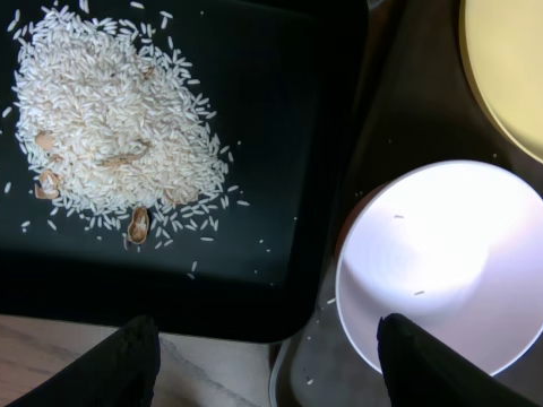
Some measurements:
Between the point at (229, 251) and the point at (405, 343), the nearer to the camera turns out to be the point at (405, 343).
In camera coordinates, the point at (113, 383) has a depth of 2.8 in.
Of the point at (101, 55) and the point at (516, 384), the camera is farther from the point at (516, 384).
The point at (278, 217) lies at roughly 8.6 in from the camera.
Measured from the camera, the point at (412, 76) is 8.4 in away.
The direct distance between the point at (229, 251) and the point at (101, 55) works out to 5.0 in.
